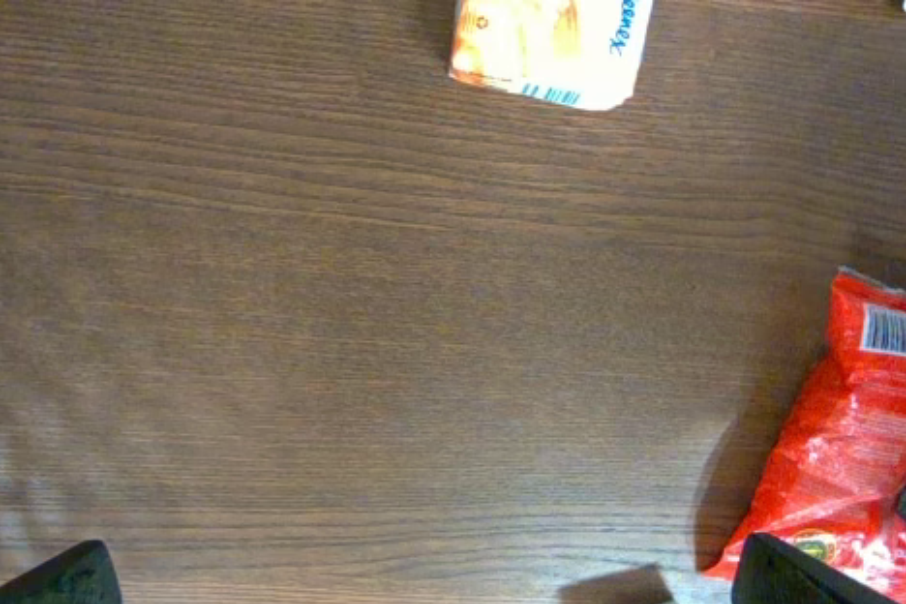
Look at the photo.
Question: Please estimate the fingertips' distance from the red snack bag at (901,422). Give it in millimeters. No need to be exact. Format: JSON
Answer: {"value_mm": 277}

